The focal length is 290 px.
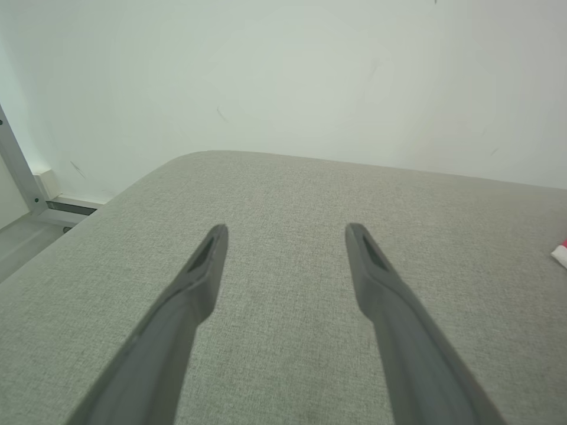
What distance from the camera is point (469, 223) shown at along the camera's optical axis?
0.313m

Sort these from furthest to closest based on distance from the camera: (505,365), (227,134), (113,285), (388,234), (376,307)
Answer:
1. (227,134)
2. (388,234)
3. (113,285)
4. (505,365)
5. (376,307)

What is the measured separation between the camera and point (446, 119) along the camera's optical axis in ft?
1.873

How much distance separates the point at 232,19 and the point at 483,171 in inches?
23.43

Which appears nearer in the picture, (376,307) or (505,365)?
(376,307)

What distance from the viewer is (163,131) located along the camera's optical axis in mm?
702

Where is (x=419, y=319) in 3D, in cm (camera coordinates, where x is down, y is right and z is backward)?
(2.7, 3.5, -7.2)

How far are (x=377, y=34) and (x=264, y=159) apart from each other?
31.4cm

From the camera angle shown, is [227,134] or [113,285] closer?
[113,285]

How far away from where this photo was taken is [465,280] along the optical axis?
243 millimetres

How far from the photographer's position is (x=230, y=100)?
25.05 inches

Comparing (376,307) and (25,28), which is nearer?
(376,307)

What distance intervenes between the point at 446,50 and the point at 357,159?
0.818 feet

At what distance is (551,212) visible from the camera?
0.345 metres

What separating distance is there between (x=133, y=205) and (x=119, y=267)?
0.120 metres

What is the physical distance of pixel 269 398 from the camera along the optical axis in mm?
173

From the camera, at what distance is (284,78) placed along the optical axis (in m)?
0.595

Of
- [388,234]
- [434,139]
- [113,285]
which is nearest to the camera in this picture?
[113,285]

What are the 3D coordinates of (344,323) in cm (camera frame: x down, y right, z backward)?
(8.3, 4.5, -21.2)

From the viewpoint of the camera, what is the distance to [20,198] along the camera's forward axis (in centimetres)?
74.9

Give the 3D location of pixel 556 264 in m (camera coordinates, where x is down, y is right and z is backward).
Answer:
(0.049, 0.258, -0.261)

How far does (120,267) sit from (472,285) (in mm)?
312

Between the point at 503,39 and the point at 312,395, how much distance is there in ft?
2.095
